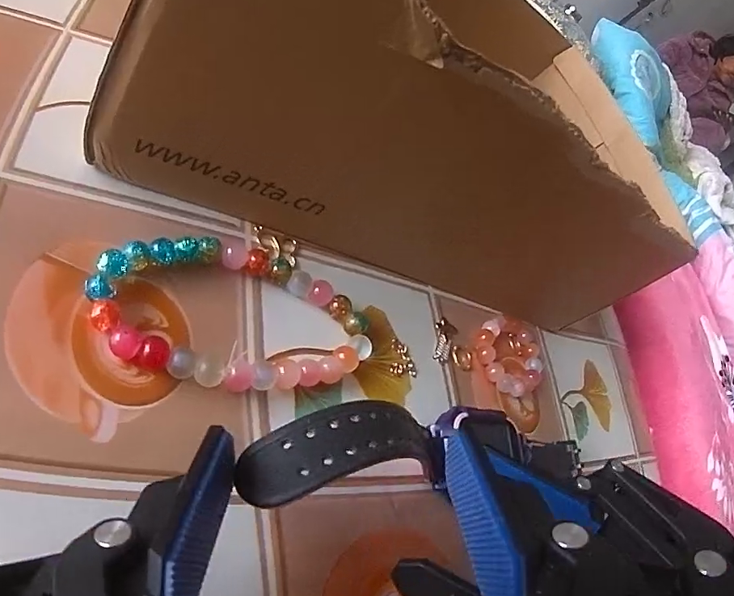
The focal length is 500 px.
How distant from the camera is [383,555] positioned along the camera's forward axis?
162 millimetres

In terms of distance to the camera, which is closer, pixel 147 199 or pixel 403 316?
pixel 147 199

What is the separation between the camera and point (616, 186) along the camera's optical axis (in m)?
0.188

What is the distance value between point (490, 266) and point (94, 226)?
178 mm

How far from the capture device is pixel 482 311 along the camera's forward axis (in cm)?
27.4

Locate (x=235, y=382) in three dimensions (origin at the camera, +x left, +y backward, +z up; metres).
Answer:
(0.042, -0.152, -0.027)

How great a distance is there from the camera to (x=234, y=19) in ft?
0.383

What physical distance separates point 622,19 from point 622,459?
265.1cm

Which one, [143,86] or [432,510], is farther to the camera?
[432,510]

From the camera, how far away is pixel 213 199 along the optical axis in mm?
179

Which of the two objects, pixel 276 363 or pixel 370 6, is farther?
pixel 276 363

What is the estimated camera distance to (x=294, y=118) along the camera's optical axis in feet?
0.496

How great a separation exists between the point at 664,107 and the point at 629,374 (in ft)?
2.640

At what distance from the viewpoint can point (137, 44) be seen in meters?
0.118

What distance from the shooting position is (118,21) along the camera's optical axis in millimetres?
201

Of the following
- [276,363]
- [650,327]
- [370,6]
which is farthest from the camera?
[650,327]

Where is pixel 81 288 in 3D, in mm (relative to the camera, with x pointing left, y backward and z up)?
(89, -138, 4)

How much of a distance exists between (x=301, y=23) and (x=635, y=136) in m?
0.277

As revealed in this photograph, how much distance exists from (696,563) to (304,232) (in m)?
0.179

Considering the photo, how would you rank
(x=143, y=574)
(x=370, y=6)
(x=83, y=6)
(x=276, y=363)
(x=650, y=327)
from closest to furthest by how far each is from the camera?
1. (x=143, y=574)
2. (x=370, y=6)
3. (x=276, y=363)
4. (x=83, y=6)
5. (x=650, y=327)

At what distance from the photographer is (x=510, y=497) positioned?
0.090 m

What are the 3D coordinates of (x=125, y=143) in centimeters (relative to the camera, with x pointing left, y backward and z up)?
(8.1, -14.9, 5.4)

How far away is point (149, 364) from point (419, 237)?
125 mm
